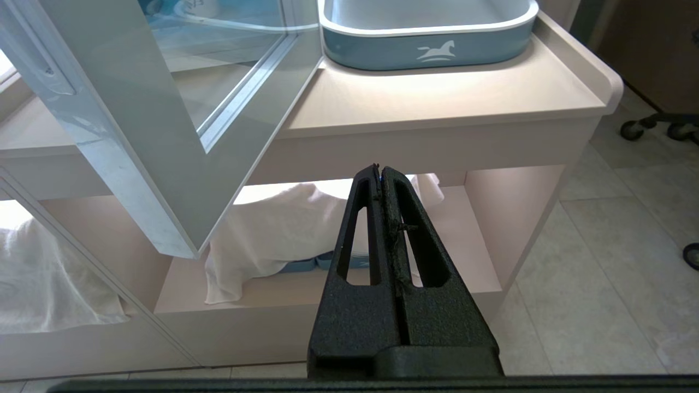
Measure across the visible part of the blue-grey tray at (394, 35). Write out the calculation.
Real size ≈ 31.1 cm
Edges: (322, 35), (529, 35)
Size in the image = 529 - 322 = 207 px
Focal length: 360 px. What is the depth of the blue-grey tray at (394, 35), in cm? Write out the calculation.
Depth = focal length * real size / size in the image = 360 * 31.1 / 207 = 54.1 cm
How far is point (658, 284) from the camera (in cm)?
123.7
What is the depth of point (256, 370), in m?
1.073
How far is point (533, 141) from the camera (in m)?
0.487
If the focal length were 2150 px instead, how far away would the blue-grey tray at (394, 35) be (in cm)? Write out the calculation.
Depth = focal length * real size / size in the image = 2150 * 31.1 / 207 = 323.0 cm
